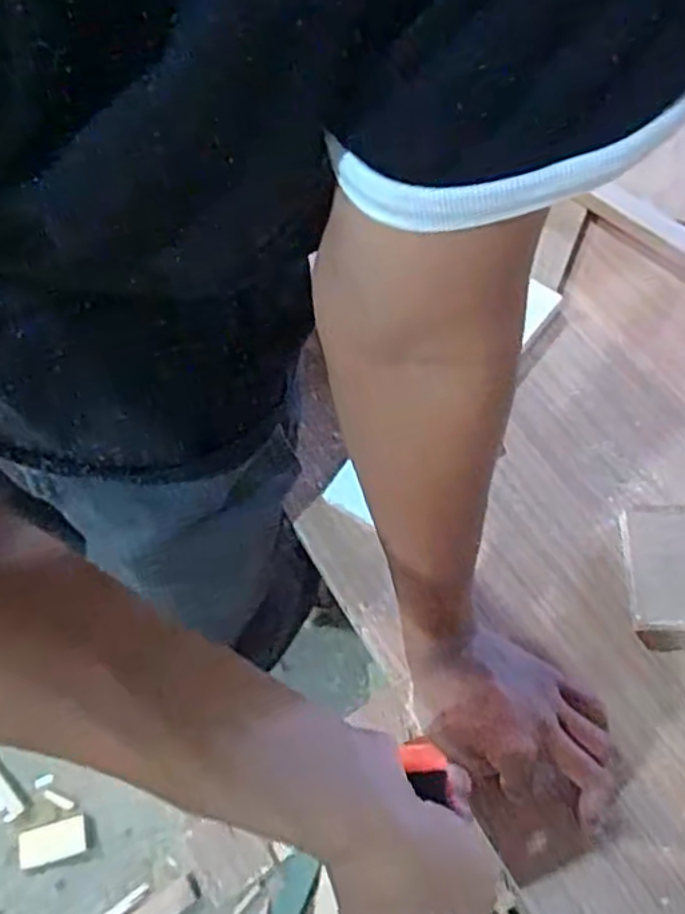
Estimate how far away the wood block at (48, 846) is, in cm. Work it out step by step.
Edge pixels: (17, 855), (88, 833)
Real size ≈ 11.2 cm
Apparent size = √((88 - 17)² + (855 - 833)²) = 74 px
Focal length ≈ 760 px
Distance = focal length · real size / apparent size = 760 · 11.2 / 74 = 115.0 cm
